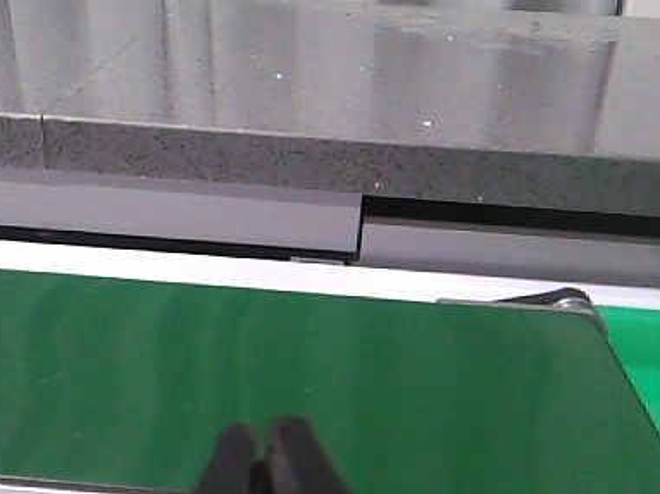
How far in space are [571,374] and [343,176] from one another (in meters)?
0.25

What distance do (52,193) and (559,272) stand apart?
1.195 feet

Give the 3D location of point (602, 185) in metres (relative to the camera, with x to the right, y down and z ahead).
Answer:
(0.177, -0.040, 0.576)

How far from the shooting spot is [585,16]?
3.598ft

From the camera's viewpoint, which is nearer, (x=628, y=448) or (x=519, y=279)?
(x=628, y=448)

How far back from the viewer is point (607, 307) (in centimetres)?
51.4

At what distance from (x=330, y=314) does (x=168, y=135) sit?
22.4 cm

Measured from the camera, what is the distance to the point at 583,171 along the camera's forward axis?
0.57 metres

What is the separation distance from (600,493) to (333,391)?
103 millimetres

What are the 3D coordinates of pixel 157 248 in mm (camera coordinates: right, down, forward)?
(-126, 1, 610)

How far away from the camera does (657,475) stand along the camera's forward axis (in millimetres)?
314

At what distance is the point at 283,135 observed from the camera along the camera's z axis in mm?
565

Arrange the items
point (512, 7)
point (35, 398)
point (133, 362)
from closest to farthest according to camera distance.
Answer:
point (35, 398) → point (133, 362) → point (512, 7)

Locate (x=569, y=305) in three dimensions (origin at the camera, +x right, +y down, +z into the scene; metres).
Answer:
(0.116, 0.029, 0.427)

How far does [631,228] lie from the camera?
61.3 cm

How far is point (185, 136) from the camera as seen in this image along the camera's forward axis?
563mm

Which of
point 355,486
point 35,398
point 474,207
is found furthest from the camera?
point 474,207

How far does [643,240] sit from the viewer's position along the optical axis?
611 mm

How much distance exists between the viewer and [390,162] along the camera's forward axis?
570 mm

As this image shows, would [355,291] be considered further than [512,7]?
No

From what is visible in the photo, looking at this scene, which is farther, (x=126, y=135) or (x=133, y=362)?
(x=126, y=135)

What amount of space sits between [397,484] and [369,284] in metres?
0.30

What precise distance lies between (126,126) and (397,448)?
1.090ft
